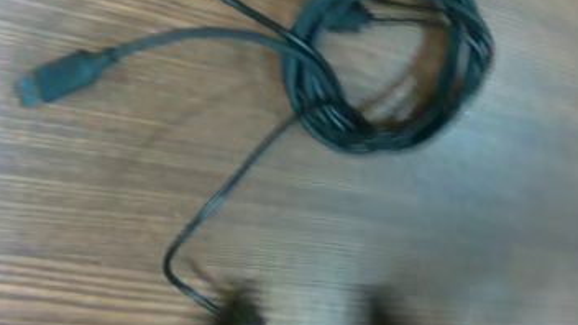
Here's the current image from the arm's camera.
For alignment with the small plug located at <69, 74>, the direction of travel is left.
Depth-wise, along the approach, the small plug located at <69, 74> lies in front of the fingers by twelve centimetres.
